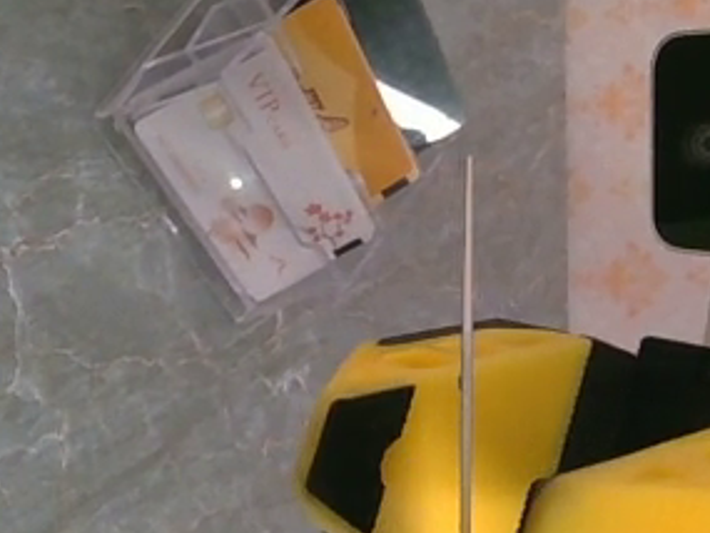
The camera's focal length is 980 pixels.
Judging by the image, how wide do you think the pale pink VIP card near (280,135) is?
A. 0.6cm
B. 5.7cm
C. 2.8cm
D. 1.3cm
C. 2.8cm
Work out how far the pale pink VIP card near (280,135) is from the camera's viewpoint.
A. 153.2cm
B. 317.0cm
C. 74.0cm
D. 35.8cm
D. 35.8cm
